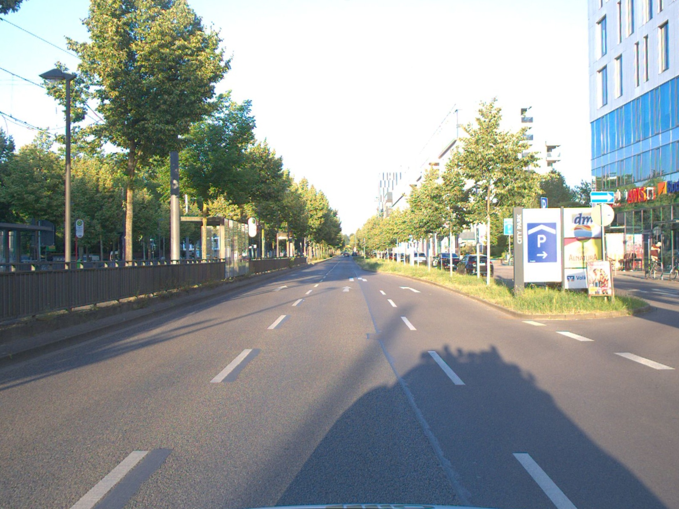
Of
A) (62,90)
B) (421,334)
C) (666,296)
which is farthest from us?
(666,296)

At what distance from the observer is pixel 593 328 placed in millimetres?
13649

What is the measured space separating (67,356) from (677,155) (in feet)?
124

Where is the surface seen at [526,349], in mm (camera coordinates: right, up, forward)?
(2973, -1447, 10910)

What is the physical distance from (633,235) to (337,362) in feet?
133

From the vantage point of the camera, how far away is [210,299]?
2235 centimetres

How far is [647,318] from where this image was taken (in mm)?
15493

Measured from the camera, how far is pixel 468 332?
13.2 metres

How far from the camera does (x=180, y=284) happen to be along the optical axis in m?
21.8

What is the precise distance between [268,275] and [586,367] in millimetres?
32547

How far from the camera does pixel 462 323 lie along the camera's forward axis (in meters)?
15.1

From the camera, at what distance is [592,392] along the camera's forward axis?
295 inches

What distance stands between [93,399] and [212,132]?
21961 millimetres

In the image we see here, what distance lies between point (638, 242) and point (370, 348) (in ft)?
133

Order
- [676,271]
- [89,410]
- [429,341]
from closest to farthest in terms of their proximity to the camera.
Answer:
[89,410], [429,341], [676,271]

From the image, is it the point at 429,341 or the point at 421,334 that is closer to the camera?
the point at 429,341

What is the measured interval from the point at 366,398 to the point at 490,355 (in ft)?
11.9

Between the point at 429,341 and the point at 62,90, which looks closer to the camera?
the point at 429,341

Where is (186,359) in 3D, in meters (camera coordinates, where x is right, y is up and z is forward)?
(-2.21, -1.44, 9.92)

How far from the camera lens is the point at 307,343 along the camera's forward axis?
11650mm

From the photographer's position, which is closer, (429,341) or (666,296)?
(429,341)

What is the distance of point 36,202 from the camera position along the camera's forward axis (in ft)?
122

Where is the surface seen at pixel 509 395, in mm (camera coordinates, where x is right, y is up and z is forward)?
(1842, -1452, 7412)
